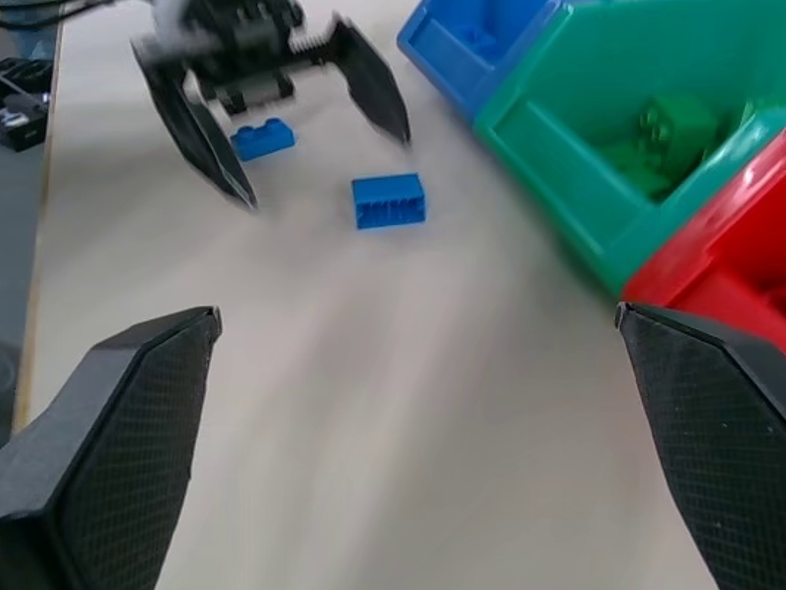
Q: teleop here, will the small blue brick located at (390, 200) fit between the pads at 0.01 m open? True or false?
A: false
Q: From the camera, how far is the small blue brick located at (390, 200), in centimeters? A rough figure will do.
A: 26
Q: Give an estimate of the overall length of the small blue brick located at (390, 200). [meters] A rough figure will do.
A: 0.03
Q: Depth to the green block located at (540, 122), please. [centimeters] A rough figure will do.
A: 24
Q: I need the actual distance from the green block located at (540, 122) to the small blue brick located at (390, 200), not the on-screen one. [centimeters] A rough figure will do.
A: 7
